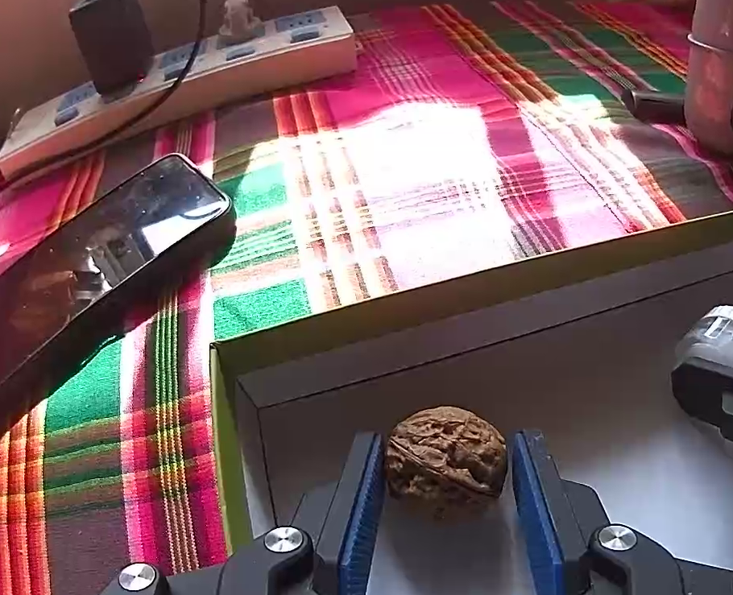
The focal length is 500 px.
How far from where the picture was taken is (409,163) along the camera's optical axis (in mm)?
218

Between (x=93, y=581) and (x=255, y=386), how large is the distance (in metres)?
0.09

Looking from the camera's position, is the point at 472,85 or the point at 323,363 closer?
the point at 323,363

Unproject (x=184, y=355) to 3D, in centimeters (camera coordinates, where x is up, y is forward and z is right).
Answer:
(-2.0, 16.6, -6.5)

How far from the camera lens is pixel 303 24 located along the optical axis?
29.6 centimetres

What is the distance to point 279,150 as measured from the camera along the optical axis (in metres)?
0.24

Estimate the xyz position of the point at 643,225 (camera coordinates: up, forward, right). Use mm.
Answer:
(31, 178, 111)

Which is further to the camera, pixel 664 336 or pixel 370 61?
pixel 370 61

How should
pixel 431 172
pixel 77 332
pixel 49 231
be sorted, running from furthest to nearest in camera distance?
pixel 49 231 > pixel 431 172 > pixel 77 332

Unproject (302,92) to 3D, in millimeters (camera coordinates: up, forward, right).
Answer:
(121, 278, -41)

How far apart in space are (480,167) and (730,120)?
129mm

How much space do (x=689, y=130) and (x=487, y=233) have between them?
0.14 meters

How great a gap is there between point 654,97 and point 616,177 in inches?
3.32

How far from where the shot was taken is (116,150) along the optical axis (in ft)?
0.90

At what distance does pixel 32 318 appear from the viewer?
176mm

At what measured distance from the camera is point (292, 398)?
14.7cm

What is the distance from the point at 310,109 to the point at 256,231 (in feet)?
0.33

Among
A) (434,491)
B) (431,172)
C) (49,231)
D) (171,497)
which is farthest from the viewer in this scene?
(49,231)

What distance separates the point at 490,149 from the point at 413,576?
0.18 meters

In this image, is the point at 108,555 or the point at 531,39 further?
the point at 531,39

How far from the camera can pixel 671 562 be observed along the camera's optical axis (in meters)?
0.06

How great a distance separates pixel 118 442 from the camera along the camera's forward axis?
0.15m

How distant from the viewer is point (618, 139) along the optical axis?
217 millimetres
